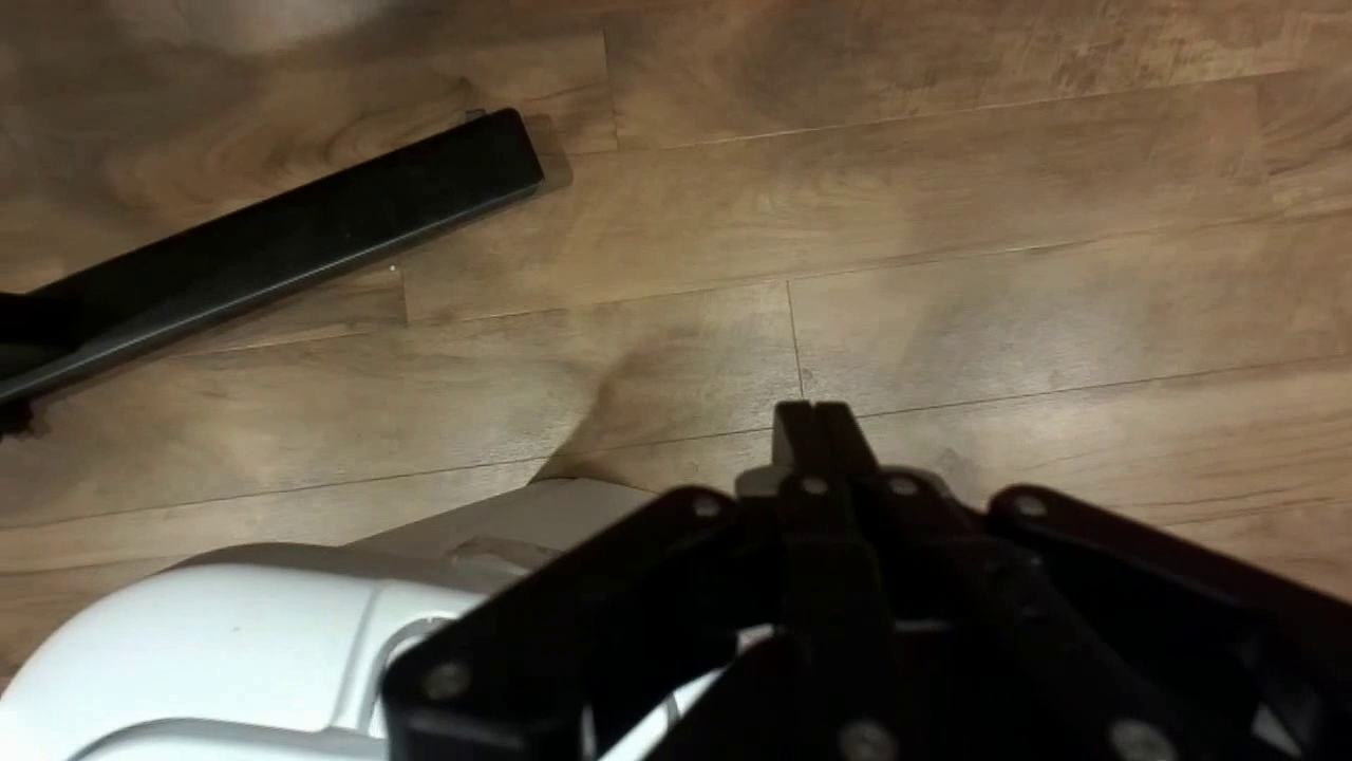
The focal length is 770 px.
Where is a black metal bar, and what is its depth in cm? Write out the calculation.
Location: (350, 218)
Endpoints: (239, 209), (275, 297)
Size in the image = sqrt((275 - 239)**2 + (297 - 209)**2) = 95 px
Real size ~ 8.6 cm
Distance from the camera = focal length * real size / size in the image = 770 * 8.6 / 95 = 69.7 cm
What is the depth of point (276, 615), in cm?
22.5
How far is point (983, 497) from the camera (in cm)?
81.5
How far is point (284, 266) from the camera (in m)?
0.723
